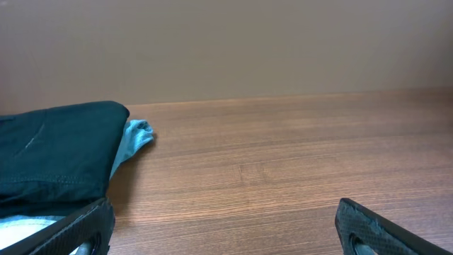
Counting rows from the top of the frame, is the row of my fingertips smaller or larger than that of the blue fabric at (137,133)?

The row number is larger for the fingertips.

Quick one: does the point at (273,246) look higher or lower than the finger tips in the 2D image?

In the 2D image, the point at (273,246) appears lower than the finger tips.

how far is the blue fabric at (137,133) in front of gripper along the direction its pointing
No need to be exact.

The blue fabric at (137,133) is 29 centimetres ahead.

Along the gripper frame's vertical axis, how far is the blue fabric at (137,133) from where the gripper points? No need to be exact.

You'd move 12 centimetres down.

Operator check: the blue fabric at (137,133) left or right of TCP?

Should be left.

